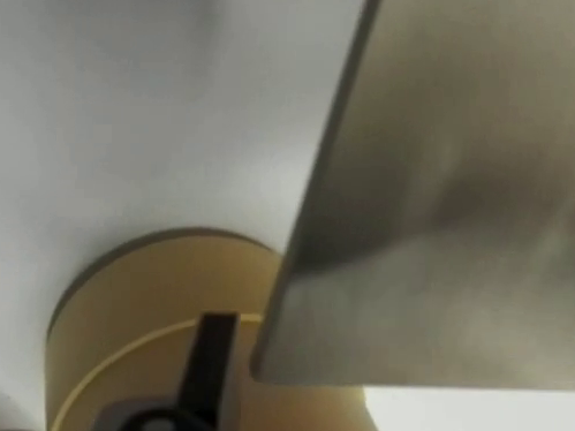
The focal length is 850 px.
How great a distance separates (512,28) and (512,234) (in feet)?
0.112

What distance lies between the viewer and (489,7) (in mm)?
109

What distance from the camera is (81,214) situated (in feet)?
0.826

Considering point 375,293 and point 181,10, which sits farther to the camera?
point 181,10

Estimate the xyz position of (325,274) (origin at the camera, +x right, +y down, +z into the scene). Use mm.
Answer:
(6, 9, 126)

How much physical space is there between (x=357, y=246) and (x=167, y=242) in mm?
143

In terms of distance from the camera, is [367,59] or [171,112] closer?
[367,59]

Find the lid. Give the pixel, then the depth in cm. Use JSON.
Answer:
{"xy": [469, 83], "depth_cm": 11.4}

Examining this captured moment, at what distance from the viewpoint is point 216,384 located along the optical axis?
0.129 m

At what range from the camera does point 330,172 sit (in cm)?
11.6

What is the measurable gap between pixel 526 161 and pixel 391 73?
28 millimetres

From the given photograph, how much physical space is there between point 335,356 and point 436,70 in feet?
0.161

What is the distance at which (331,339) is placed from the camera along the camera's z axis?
13.2 cm

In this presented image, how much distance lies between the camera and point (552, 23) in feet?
0.372

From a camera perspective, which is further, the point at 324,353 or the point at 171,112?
the point at 171,112

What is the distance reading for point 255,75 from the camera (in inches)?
9.62

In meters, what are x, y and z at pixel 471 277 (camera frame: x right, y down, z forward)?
(0.029, 0.010, 0.133)

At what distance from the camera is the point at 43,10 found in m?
0.219
